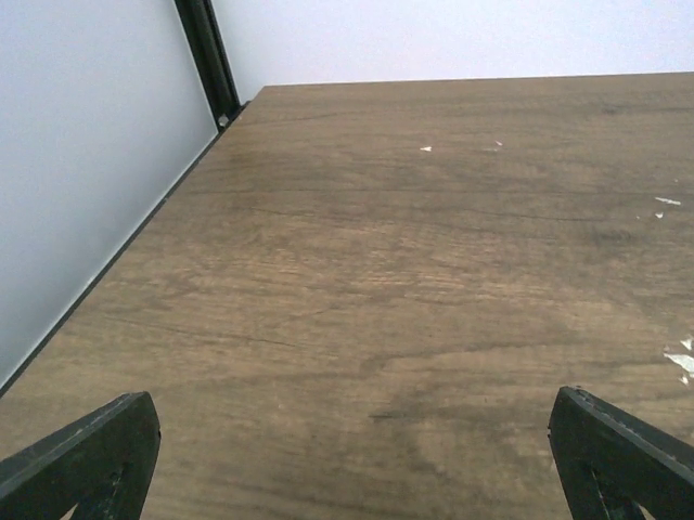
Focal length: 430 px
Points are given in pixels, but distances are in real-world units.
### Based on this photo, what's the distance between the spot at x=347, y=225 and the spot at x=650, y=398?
about 20.2 cm

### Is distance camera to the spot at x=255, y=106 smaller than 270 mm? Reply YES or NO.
NO

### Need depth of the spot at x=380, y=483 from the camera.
about 17.8 cm

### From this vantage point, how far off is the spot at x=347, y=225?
about 30.8 cm

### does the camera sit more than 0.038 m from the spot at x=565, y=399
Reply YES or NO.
YES

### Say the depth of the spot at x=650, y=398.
about 19.1 cm

